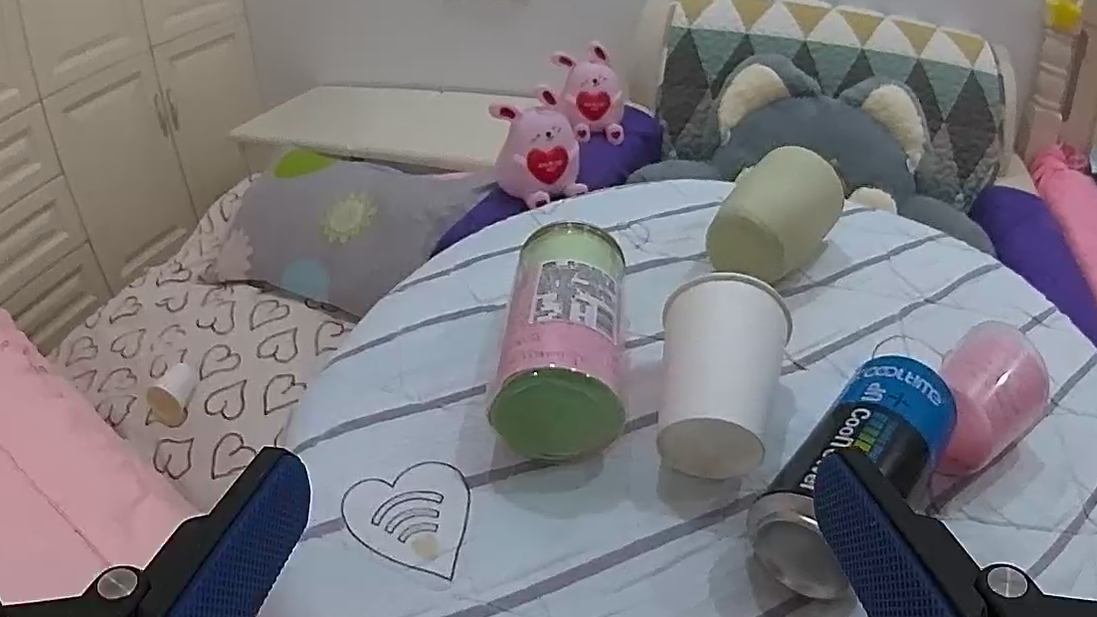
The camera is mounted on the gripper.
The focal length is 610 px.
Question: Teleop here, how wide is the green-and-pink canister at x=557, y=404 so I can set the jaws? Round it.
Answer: About 6cm

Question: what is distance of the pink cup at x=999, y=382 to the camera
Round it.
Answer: About 25cm

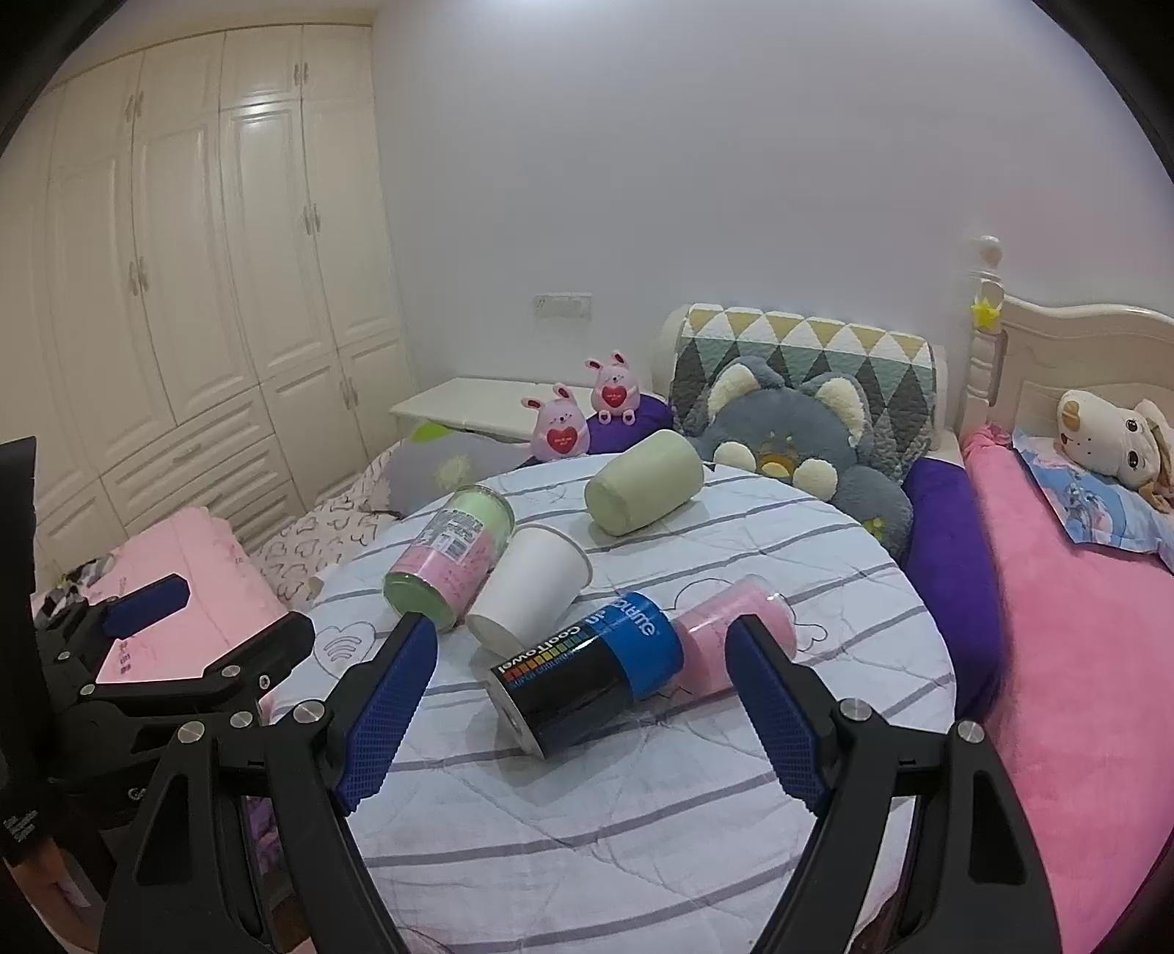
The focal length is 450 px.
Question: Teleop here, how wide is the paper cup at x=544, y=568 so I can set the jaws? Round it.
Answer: About 6cm

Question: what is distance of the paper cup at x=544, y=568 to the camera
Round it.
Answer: About 32cm

